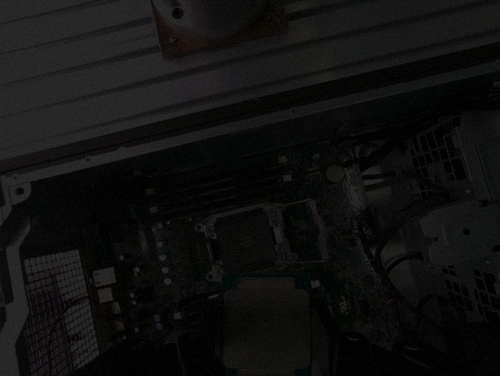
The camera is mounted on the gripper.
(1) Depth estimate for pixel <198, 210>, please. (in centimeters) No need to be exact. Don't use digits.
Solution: Thirty-five centimetres
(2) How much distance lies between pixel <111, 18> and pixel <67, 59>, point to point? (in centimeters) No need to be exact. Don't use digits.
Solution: Seven centimetres
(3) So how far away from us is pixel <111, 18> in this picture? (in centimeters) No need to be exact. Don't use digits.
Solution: Thirty-eight centimetres
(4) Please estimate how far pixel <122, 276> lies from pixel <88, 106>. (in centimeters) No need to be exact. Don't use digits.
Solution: Twenty centimetres
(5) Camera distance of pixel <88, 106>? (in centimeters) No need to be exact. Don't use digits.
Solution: Thirty-seven centimetres
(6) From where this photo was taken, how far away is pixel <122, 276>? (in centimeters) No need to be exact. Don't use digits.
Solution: Thirty-four centimetres
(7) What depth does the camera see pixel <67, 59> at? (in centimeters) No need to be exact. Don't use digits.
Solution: Thirty-eight centimetres
